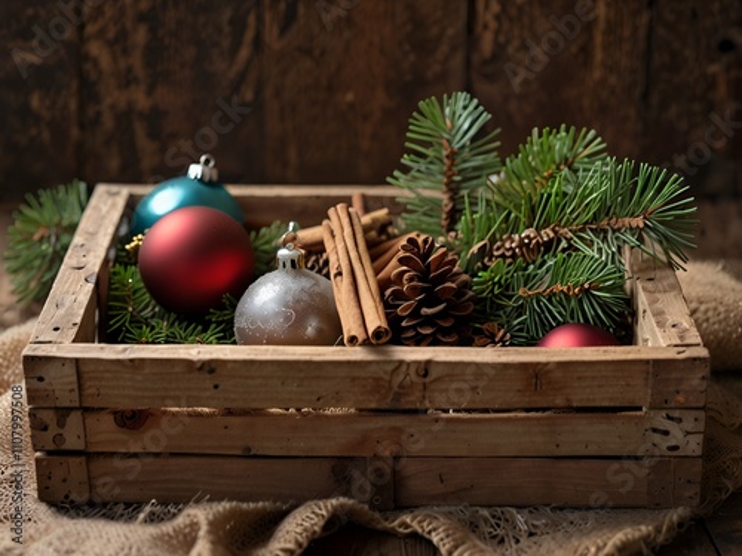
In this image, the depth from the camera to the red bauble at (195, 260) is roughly 46 inches.
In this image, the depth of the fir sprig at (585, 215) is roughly 45 inches.
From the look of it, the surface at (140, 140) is 60 inches from the camera.
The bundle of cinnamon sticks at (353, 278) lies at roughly 44 inches from the camera.
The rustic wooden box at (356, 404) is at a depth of 41 inches.
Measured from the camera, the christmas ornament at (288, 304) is 43 inches away.
